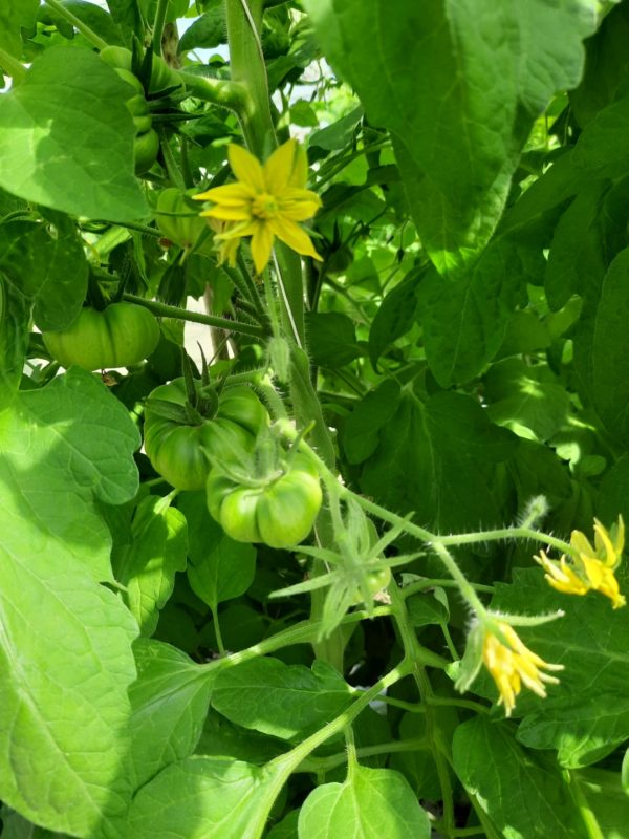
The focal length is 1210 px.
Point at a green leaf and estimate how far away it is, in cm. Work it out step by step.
Position in the image: (439, 461)
Endpoints: (373, 453), (495, 470)
Apparent size = √((495 − 373)² + (470 − 453)²) = 123 px
Physical size ≈ 4.9 cm
Depth = focal length × physical size ÷ apparent size = 1210 × 4.9 ÷ 123 = 48.2 cm
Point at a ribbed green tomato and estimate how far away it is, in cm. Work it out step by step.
Position in the image: (201, 437)
Endpoints: (148, 456), (263, 406)
Apparent size = √((263 − 148)² + (456 − 406)²) = 125 px
Physical size ≈ 3.9 cm
Depth = focal length × physical size ÷ apparent size = 1210 × 3.9 ÷ 125 = 37.8 cm
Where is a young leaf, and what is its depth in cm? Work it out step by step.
Position in the image: (165, 708)
Endpoints: (153, 776), (173, 647)
Apparent size = √((173 − 153)² + (776 − 647)²) = 131 px
Physical size ≈ 4.3 cm
Depth = focal length × physical size ÷ apparent size = 1210 × 4.3 ÷ 131 = 39.7 cm
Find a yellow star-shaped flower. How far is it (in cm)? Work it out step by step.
Position in the image: (264, 203)
Endpoints: (232, 260), (289, 140)
Apparent size = √((289 − 232)² + (260 − 140)²) = 133 px
Physical size ≈ 3.5 cm
Depth = focal length × physical size ÷ apparent size = 1210 × 3.5 ÷ 133 = 31.8 cm
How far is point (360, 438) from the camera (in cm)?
48.7
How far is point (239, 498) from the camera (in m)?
0.325
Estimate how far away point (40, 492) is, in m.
0.358
